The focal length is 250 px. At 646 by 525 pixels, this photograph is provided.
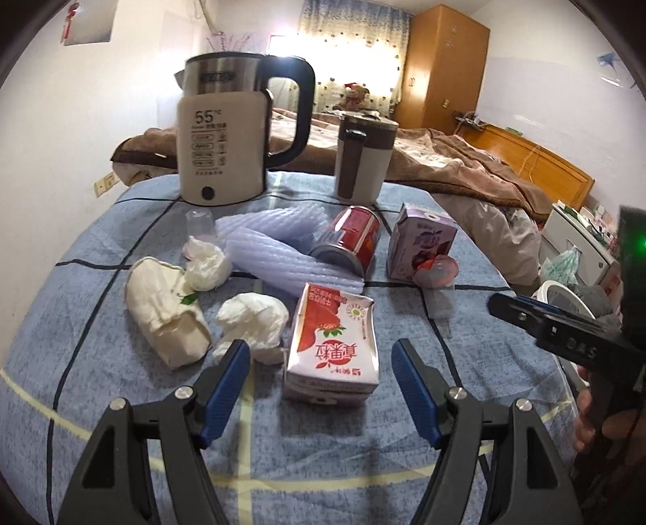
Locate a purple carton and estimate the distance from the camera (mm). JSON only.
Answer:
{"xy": [422, 244], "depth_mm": 214}

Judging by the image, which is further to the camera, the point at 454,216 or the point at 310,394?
the point at 454,216

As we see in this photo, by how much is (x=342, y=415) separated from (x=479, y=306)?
0.186 metres

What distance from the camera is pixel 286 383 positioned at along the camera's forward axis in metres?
0.126

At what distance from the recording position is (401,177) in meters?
0.687

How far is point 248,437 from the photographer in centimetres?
11.7

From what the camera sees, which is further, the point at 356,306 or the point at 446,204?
the point at 446,204

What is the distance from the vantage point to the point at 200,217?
0.695 feet

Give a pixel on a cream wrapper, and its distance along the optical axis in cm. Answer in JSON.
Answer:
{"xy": [165, 315], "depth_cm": 12.6}

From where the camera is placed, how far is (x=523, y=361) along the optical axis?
0.171 meters

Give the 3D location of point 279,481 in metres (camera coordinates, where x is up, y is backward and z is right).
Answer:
(-0.109, -0.099, -0.021)

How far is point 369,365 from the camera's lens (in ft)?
0.425

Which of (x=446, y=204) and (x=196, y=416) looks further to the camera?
(x=446, y=204)

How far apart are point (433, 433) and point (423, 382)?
0.022 metres

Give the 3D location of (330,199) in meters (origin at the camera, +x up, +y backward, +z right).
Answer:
(0.115, -0.355, 0.016)

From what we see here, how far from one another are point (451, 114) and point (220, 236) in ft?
7.963

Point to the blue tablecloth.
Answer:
(101, 367)

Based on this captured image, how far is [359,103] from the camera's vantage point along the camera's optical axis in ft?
7.136

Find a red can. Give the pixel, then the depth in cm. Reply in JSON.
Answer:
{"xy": [349, 240], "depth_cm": 19.4}

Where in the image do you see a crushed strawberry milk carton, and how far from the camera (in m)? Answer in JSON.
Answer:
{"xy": [333, 335], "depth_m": 0.144}

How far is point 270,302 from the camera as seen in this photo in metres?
0.154

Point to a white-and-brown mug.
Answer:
(363, 162)

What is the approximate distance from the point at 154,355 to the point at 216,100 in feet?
0.921
